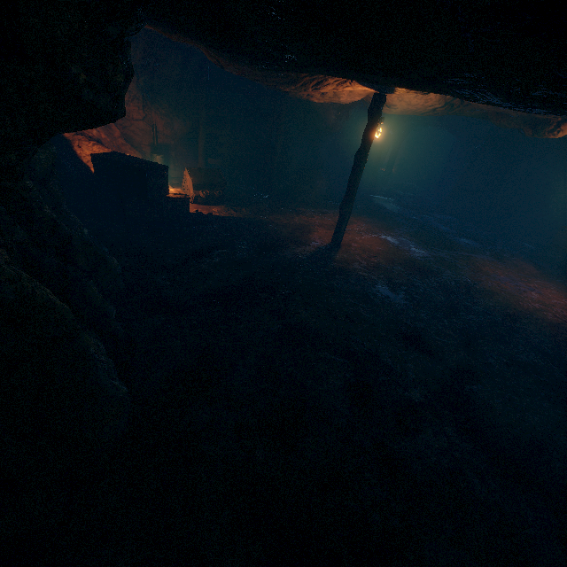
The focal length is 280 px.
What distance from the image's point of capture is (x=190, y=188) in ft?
36.6

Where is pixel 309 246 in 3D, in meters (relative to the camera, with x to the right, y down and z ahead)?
(0.92, -1.29, 9.98)

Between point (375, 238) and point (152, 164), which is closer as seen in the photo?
point (152, 164)

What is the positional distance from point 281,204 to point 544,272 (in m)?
11.7

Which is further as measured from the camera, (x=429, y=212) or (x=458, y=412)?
(x=429, y=212)

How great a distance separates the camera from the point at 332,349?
18.8ft

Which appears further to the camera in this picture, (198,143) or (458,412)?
(198,143)

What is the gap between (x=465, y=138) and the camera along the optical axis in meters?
18.0

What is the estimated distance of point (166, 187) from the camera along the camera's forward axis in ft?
30.2

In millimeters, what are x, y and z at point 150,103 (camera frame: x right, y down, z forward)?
(-5453, -7373, 11594)

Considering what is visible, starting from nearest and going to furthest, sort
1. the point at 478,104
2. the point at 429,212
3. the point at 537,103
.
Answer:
the point at 537,103, the point at 478,104, the point at 429,212

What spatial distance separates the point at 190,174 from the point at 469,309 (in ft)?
35.0

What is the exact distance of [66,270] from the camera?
4520 mm

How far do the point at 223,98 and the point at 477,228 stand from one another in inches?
602

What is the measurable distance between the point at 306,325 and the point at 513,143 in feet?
54.8

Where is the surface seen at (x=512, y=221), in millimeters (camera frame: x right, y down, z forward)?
(13140, -3533, 16266)

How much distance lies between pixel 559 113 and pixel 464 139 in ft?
58.9

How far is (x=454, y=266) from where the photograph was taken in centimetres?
1050

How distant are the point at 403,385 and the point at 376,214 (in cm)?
1149

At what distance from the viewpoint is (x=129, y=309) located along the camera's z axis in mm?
5762

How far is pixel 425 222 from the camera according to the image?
1484 centimetres

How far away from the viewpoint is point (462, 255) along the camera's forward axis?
1150cm

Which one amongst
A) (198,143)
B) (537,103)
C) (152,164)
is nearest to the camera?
(537,103)
